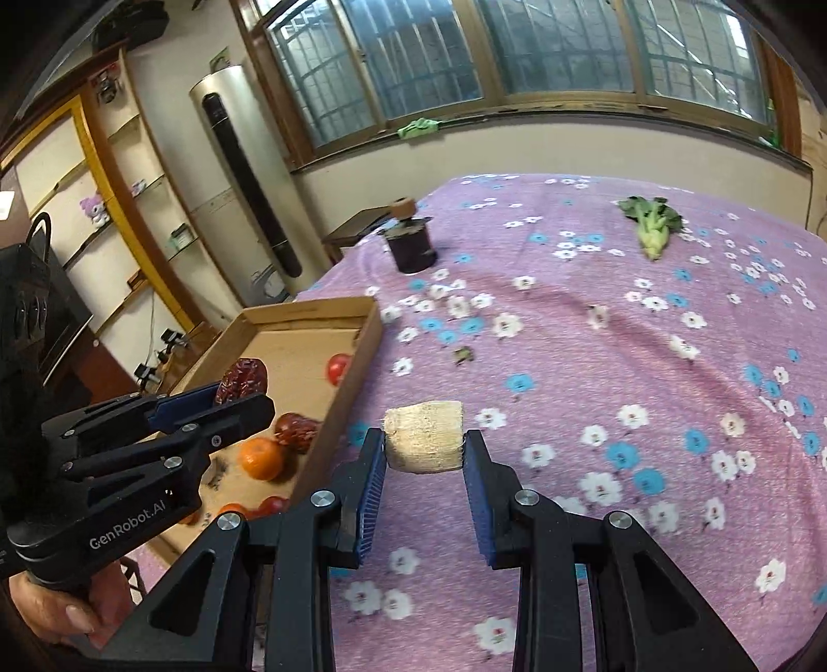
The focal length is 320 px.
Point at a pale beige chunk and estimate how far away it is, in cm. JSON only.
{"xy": [424, 437], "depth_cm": 11.7}
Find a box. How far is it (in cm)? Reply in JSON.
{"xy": [357, 362], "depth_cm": 27.3}
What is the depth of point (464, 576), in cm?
14.8
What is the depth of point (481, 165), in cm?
118.9
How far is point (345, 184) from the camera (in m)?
1.65
